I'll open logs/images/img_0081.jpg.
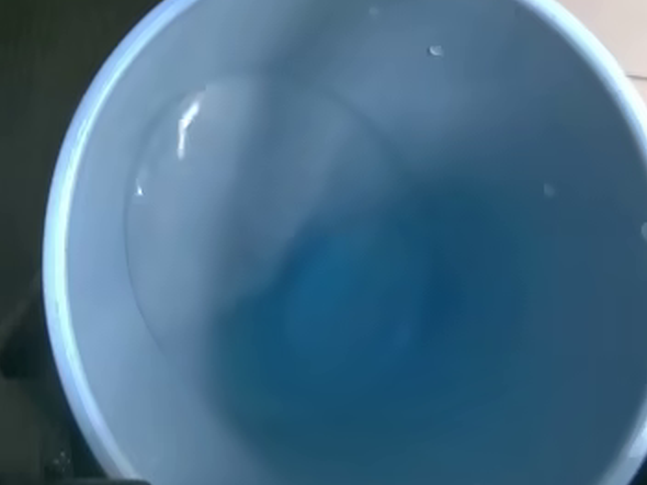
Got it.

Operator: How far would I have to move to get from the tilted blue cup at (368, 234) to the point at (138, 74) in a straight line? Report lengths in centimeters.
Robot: 6.5 cm
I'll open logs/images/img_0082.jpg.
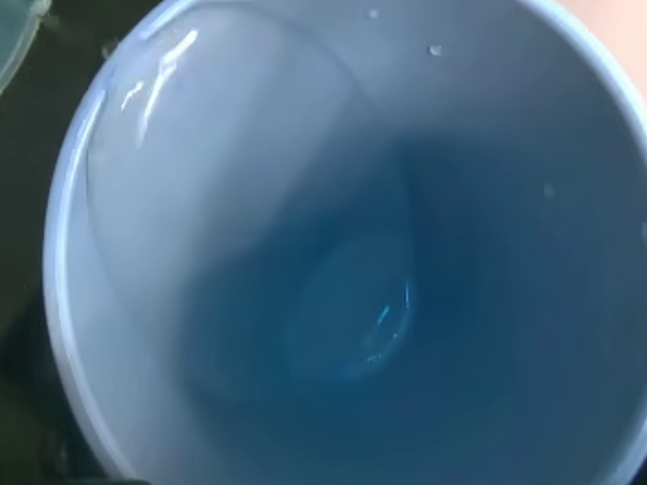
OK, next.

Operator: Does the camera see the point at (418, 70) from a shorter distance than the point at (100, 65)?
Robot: yes
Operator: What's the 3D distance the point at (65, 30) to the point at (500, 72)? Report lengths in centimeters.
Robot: 16.6 cm
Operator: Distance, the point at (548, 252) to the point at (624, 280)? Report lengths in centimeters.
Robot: 1.7 cm
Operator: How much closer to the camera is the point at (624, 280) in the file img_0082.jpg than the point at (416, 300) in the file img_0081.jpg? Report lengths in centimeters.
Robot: 4.4 cm
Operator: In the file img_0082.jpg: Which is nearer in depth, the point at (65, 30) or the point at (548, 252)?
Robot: the point at (548, 252)
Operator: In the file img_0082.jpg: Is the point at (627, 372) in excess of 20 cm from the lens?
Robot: no
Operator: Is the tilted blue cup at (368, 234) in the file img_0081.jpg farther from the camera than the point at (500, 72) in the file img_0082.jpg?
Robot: yes
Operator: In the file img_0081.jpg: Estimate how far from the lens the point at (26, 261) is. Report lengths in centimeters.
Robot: 23.4 cm
